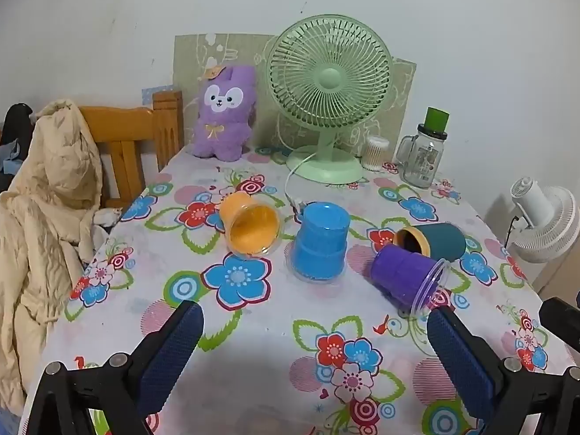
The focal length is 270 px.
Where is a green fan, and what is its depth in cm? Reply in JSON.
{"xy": [328, 66], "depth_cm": 37.8}
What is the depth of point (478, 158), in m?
0.717
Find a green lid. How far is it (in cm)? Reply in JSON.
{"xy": [436, 117], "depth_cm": 51.9}
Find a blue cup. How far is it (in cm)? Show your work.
Location: (318, 251)
Opposite edges: (313, 280), (327, 202)
Span in pixels = √((327 - 313)² + (280 - 202)²) = 79 px
Physical span ≈ 9.3 cm
Depth = focal length × physical span / span in pixels = 270 × 9.3 / 79 = 31.8 cm
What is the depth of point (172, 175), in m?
0.490
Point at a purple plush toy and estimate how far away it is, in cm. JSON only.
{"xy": [228, 96], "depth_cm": 51.6}
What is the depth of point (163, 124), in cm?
55.3
